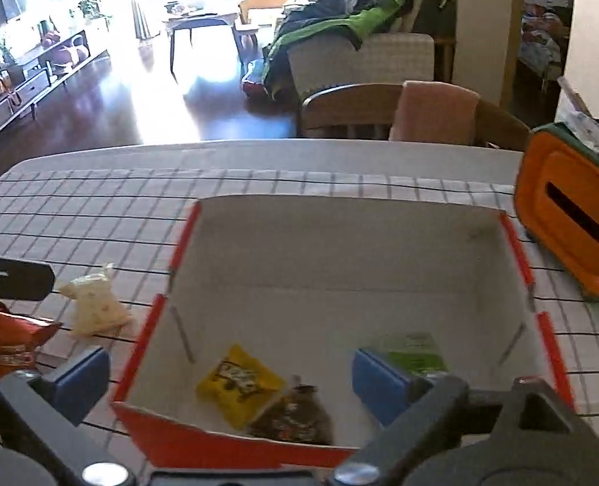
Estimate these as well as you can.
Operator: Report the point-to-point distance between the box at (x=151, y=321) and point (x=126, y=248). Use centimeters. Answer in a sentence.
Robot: It's about 24.2 centimetres.
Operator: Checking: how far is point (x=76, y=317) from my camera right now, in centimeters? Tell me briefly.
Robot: Estimated at 36.1 centimetres.
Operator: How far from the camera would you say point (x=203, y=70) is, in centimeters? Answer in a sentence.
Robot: I'd estimate 335.5 centimetres.
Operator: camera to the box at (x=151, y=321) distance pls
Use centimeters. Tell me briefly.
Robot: Estimated at 26.4 centimetres.
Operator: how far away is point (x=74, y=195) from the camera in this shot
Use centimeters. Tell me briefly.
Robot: Depth: 56.8 centimetres.
